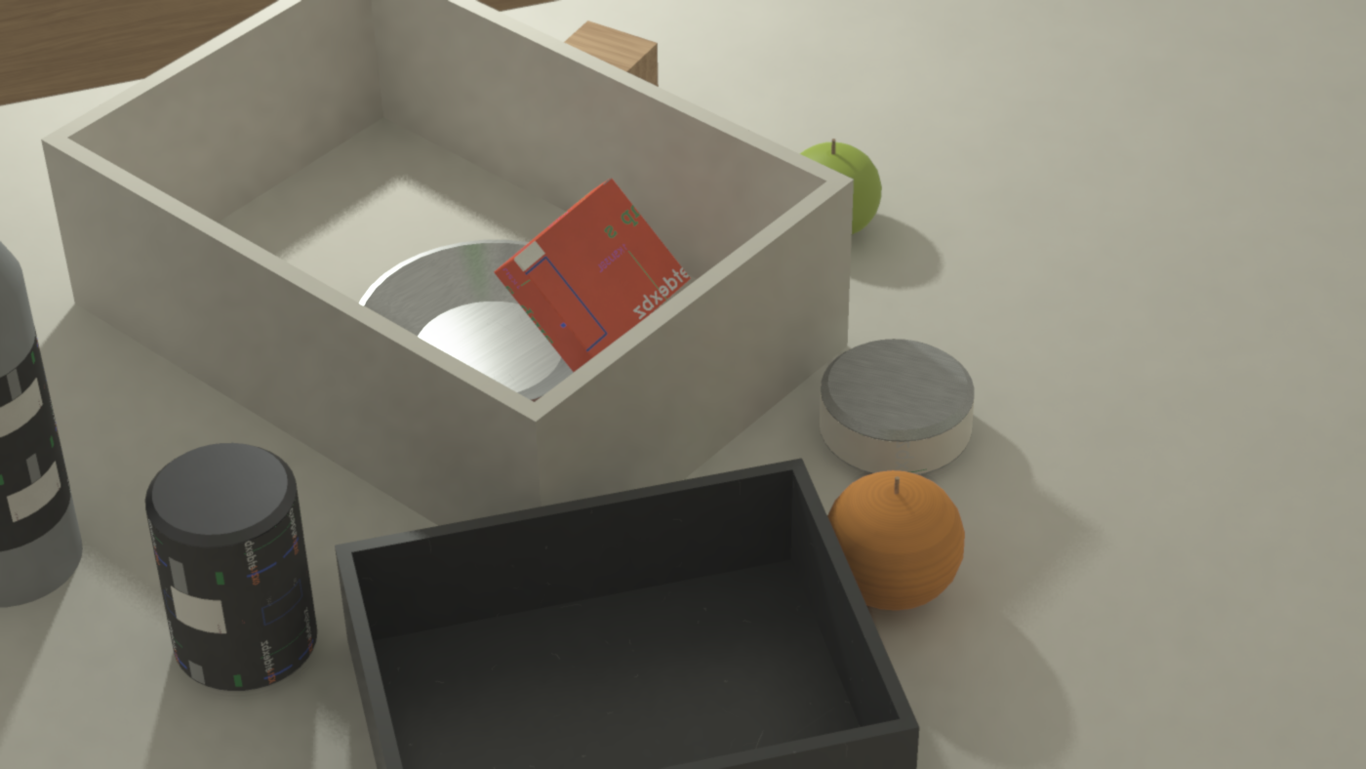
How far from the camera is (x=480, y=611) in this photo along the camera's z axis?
1395 mm

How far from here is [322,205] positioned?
167.0cm

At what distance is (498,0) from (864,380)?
5.866ft

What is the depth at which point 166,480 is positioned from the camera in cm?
132.4

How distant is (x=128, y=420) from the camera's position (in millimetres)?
1525

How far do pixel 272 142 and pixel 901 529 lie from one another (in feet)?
1.724

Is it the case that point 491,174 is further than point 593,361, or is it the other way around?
point 491,174

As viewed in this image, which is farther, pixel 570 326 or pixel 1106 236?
pixel 1106 236

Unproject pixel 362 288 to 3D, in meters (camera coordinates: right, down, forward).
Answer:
(-0.191, -0.057, 1.608)

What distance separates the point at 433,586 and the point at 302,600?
2.65 inches

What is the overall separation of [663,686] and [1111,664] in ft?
0.751

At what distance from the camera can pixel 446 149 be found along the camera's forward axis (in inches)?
67.45

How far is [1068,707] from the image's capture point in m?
1.352

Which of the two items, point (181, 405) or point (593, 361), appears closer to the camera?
point (593, 361)

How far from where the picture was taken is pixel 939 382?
1.488m

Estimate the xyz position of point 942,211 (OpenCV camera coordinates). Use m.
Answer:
(0.160, -0.107, 1.663)

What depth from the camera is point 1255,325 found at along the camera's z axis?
1576 mm
